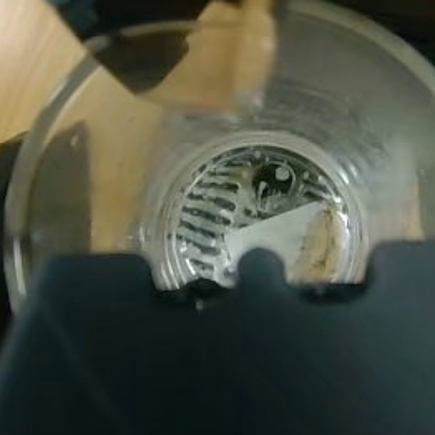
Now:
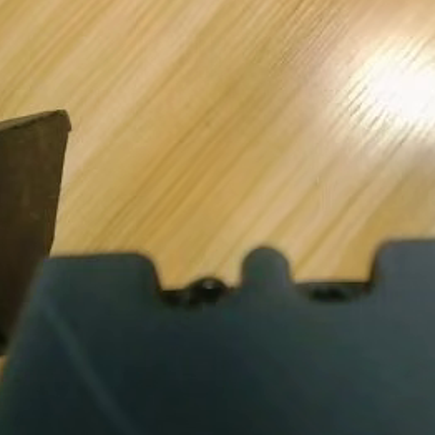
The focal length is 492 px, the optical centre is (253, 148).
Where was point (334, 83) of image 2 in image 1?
out of view
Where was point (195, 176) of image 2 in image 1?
out of view
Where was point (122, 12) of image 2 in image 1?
out of view
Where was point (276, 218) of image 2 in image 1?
out of view
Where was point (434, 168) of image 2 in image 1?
out of view
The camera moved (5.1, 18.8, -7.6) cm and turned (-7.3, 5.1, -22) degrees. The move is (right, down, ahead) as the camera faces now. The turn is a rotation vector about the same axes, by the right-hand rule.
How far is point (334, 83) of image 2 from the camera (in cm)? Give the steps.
In image 1: out of view, so can't triangulate
Depth by eye ~ 25.6 cm
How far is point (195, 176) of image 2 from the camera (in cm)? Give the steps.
In image 1: out of view, so can't triangulate
Depth by eye ~ 24.7 cm
